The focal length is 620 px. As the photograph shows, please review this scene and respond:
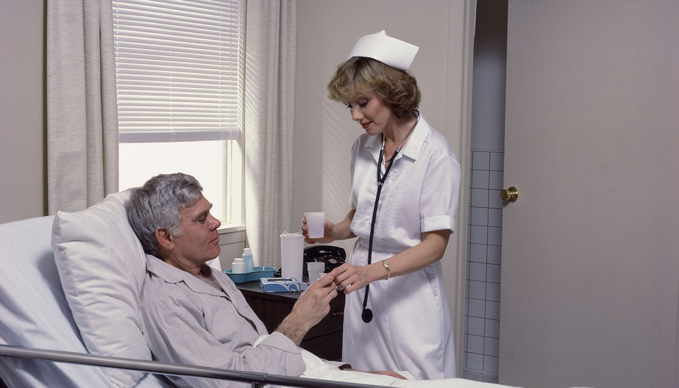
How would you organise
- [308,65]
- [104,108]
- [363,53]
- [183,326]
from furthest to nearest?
[308,65], [104,108], [363,53], [183,326]

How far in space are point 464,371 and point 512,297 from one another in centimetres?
89

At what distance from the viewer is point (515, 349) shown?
124 inches

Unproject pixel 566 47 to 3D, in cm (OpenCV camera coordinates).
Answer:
(107, -69, 293)

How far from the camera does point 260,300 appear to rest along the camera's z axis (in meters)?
2.60

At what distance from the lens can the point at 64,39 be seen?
7.53 ft

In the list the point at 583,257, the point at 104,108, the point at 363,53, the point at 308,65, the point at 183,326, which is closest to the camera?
the point at 183,326

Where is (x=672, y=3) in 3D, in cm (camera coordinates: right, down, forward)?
(140, -80, 261)

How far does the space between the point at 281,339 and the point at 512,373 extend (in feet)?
6.55

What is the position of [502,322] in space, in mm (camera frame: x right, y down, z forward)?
(840, 662, 3213)

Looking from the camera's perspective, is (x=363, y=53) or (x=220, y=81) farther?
(x=220, y=81)

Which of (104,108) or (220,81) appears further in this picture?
(220,81)

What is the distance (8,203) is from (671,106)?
2.64 m

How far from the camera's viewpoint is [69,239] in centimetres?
144

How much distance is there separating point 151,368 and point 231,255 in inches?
84.0

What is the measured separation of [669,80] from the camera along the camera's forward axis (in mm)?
2631

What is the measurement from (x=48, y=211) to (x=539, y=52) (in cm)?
230

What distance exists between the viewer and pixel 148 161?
2924 millimetres

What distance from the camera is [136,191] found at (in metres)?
1.75

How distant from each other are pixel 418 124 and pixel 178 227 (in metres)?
0.78

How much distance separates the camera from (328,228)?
84.1 inches

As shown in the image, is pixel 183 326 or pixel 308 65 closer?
pixel 183 326

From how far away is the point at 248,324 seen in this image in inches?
69.4
